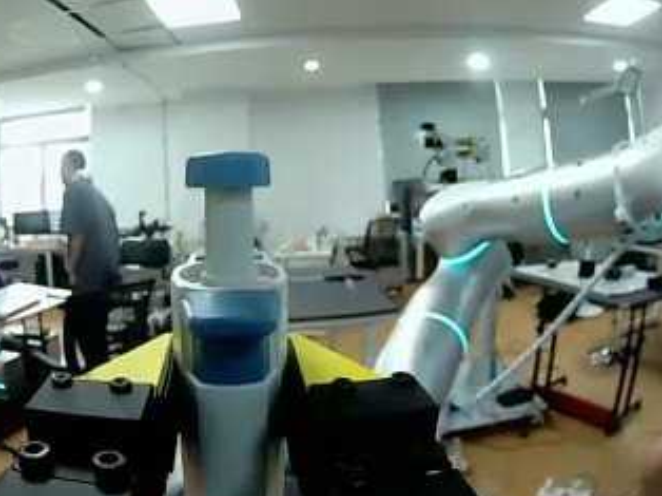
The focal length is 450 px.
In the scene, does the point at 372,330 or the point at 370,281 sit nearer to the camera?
the point at 372,330

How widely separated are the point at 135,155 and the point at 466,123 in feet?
13.620

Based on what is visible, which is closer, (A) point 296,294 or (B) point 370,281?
(A) point 296,294

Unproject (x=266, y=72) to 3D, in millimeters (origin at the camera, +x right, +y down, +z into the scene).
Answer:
(-632, -1812, 4373)

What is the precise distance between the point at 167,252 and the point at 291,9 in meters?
2.062

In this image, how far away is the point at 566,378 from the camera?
2526mm

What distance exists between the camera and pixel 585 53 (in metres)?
4.187

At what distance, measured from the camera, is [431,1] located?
3067mm

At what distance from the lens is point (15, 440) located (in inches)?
70.17

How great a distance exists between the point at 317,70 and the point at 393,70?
87.7 cm

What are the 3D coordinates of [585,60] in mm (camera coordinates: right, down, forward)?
(3192, -2011, 4436)

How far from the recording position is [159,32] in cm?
314.6

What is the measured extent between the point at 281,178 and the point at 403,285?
185.7 centimetres

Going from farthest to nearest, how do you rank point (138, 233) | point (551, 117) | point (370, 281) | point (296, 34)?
point (551, 117), point (138, 233), point (296, 34), point (370, 281)

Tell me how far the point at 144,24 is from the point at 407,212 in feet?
11.508

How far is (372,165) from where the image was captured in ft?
17.346

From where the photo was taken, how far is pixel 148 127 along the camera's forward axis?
4.872 m

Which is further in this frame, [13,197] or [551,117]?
[551,117]

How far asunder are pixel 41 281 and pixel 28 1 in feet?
11.913

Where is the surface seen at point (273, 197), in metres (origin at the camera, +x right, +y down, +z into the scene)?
(-0.667, -0.583, 5.131)

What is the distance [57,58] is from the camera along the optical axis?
3264 millimetres

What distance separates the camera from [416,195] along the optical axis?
17.307 ft

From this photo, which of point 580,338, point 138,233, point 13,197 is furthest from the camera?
point 13,197
